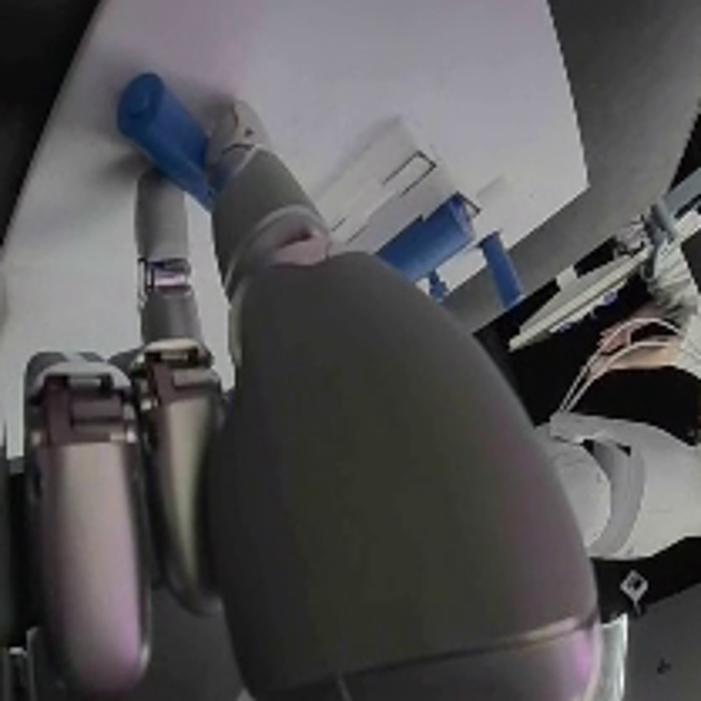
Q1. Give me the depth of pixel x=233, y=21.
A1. 9.2 cm

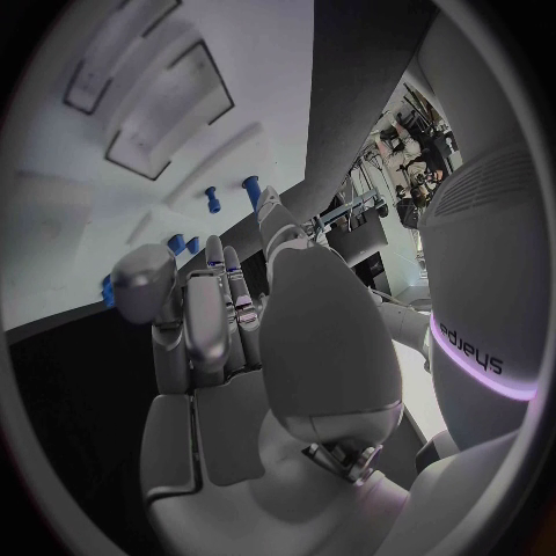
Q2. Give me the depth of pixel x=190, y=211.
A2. 16.4 cm

